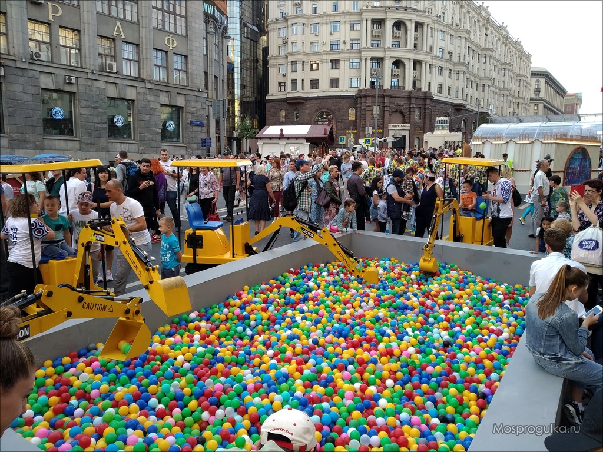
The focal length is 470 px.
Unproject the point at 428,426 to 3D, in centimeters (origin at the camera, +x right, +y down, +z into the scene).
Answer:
(115, 182, 427)

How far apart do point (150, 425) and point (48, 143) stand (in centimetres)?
2514

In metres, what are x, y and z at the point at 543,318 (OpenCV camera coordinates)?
(2.08, 0.79, 4.07)

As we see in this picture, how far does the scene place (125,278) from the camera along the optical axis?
21.7ft

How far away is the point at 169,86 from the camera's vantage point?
31641mm

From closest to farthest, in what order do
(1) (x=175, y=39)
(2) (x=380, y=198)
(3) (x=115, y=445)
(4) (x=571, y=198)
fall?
1. (3) (x=115, y=445)
2. (4) (x=571, y=198)
3. (2) (x=380, y=198)
4. (1) (x=175, y=39)

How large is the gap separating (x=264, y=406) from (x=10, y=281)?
3746mm

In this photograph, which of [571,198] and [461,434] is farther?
[571,198]

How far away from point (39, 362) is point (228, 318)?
245 cm

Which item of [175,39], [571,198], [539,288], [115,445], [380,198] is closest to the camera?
[115,445]

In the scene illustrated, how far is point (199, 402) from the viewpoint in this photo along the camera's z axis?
182 inches

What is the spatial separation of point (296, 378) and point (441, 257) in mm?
4891

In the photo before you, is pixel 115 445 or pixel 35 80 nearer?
pixel 115 445

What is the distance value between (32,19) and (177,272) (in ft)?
75.4

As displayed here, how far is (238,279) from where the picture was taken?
729cm

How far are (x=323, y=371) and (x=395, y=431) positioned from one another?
1.27 meters

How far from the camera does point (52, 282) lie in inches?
246

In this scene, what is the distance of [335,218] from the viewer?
10094 millimetres

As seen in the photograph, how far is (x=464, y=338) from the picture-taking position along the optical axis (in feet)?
19.5

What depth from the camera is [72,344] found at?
5.20 meters

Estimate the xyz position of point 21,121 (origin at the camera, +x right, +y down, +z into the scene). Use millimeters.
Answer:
(-14146, -5281, 23828)

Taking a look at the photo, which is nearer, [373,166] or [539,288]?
[539,288]

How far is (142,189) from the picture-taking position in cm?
1072
